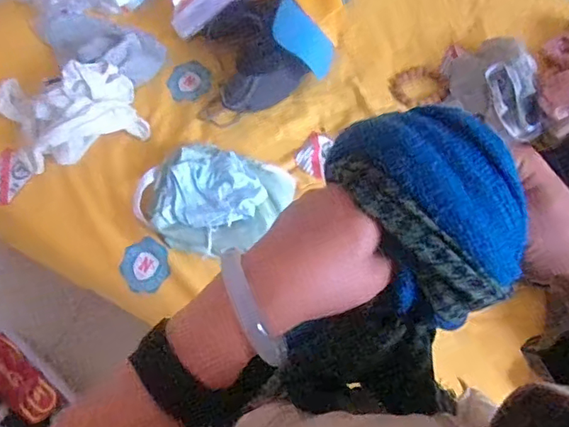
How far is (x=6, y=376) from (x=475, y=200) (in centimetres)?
110.1

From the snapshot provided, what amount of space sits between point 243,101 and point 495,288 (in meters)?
0.684

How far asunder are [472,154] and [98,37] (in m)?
0.854

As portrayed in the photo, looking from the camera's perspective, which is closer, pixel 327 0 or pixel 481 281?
pixel 481 281

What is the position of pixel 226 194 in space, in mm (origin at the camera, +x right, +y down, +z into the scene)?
(-94, -30, 829)

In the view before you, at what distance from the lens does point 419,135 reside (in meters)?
0.287

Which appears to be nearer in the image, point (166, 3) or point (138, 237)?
point (138, 237)

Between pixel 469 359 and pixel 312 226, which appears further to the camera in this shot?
pixel 469 359

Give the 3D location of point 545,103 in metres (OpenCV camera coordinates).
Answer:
(0.456, -0.192, 0.919)

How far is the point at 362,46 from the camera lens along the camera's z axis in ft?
3.288

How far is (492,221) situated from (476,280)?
3.3 centimetres

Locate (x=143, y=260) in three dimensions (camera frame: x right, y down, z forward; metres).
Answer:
(-0.229, 0.076, 0.828)

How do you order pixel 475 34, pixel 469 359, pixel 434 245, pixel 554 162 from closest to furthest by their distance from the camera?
pixel 434 245
pixel 469 359
pixel 554 162
pixel 475 34

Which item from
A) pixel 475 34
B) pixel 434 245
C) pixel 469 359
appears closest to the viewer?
pixel 434 245

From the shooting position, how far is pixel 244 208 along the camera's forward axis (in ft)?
2.691

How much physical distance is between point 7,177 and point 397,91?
716 mm

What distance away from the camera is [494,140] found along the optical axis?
0.296 m

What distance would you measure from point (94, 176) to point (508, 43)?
786 mm

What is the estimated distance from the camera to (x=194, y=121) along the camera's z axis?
92.6cm

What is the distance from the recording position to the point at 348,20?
100.0 cm

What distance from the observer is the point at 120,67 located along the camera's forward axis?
0.949 metres

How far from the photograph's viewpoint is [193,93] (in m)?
0.954

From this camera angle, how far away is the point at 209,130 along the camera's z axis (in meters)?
0.915
